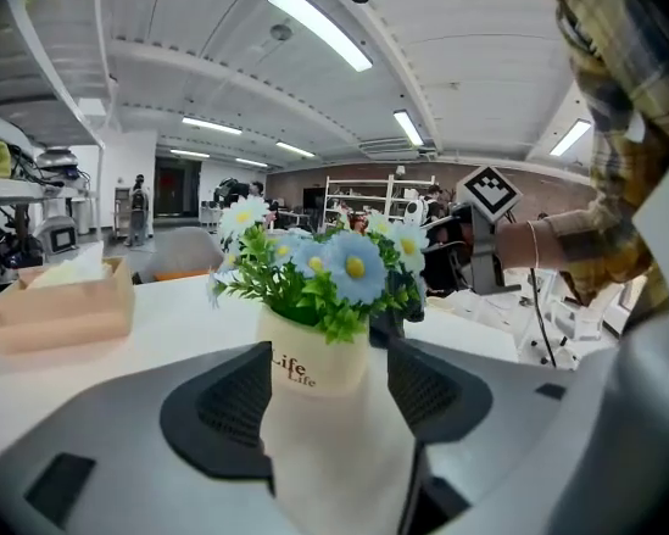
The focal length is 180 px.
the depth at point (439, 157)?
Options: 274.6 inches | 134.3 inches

134.3 inches

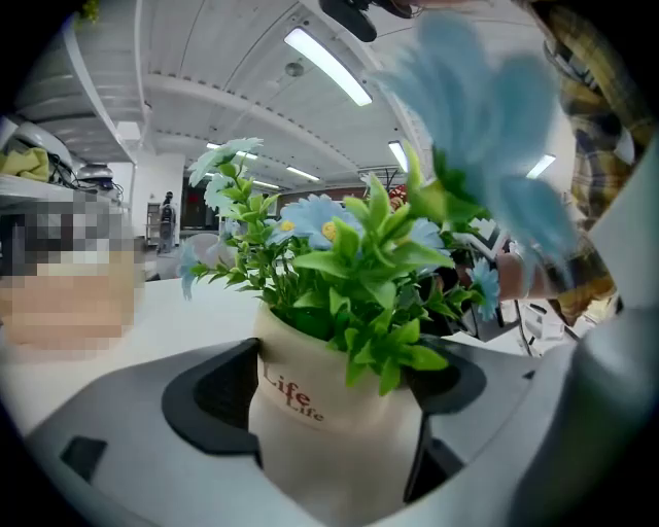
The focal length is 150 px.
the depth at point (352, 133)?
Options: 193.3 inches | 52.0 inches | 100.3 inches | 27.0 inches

100.3 inches

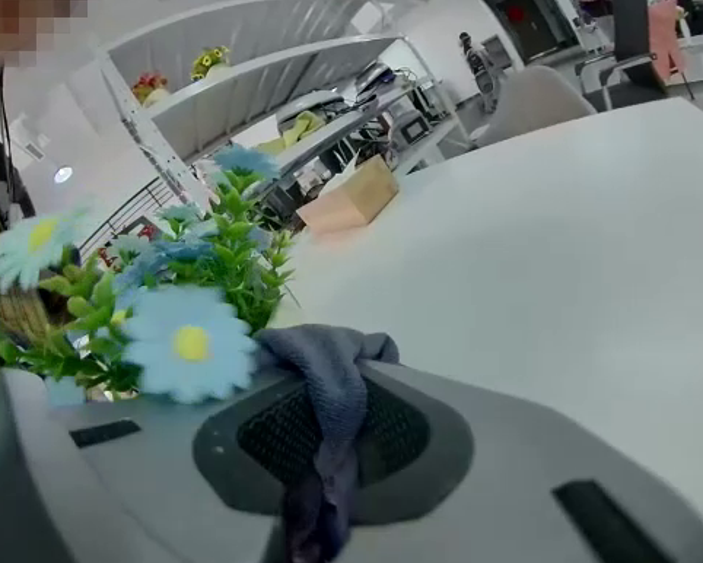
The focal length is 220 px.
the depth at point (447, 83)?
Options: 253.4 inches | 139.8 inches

139.8 inches

